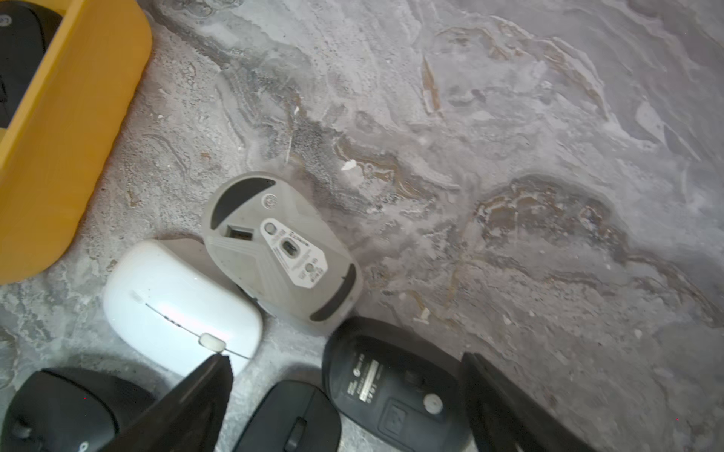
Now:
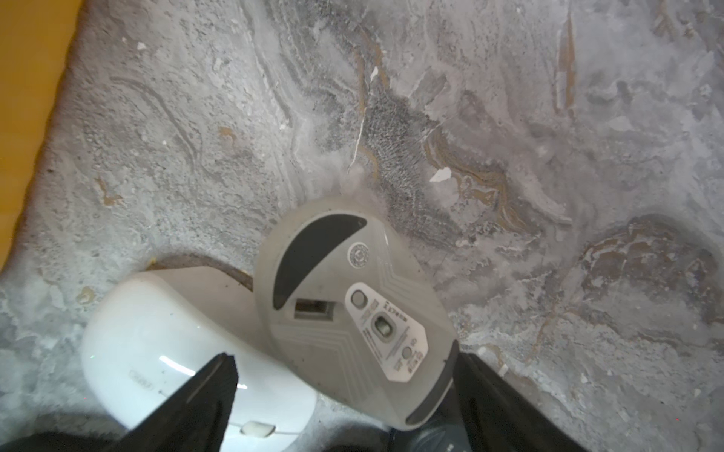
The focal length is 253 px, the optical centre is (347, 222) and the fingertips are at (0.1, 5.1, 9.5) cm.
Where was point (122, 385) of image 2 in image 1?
[125, 304]
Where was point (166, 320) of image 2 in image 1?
[155, 258]
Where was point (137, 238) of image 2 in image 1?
[147, 225]
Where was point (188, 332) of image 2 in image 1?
[168, 265]
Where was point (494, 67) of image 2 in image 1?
[377, 94]
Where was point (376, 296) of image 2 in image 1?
[283, 227]
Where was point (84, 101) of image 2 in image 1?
[126, 149]
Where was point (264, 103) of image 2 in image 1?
[228, 136]
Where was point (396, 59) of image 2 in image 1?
[310, 100]
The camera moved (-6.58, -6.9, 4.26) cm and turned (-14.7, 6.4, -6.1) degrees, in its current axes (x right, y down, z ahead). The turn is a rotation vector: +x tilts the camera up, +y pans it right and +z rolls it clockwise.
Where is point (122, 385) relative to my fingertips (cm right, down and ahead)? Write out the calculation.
Same point in image 1: (125, 304)
Lens distortion: small
Without the rotation = (125, 304) rotated by (14.7, -6.4, 6.1) degrees = (75, 215)
Shift in y = 215 - 385 = -170 px
Pixels from centre = 215 - 222 = -7 px
Depth = (focal length * move down - pixels from centre * move ahead) / shift = (253 * (-6.9) - (-7) * 4.26) / (-170) = (-1745.7 - (-29.82)) / (-170) = -1715.88 / (-170) = 10.1 cm
Right of the camera: about -9.0 cm
Down from the camera: about 6.1 cm
From the fingertips = (right, down, depth) - fingertips = (-9.0, 6.1, 10.1) - (0.1, 5.1, 9.5) = (-9.1, 1.0, 0.6) cm
Between the fingers? no
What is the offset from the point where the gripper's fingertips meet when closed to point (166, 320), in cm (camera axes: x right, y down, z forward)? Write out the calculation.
Same point in image 1: (155, 258)
Lens distortion: small
Without the rotation = (155, 258) rotated by (14.7, -6.4, 6.1) degrees = (105, 169)
Shift in y = 169 - 320 = -151 px
Pixels from centre = 169 - 222 = -53 px
Depth = (focal length * move down - pixels from centre * move ahead) / shift = (253 * (-6.9) - (-53) * 4.26) / (-151) = (-1745.7 - (-225.78)) / (-151) = -1519.92 / (-151) = 10.1 cm
Right of the camera: about -7.2 cm
Down from the camera: about 3.6 cm
From the fingertips = (right, down, depth) - fingertips = (-7.2, 3.6, 10.1) - (0.1, 5.1, 9.5) = (-7.3, -1.5, 0.6) cm
Between the fingers? no
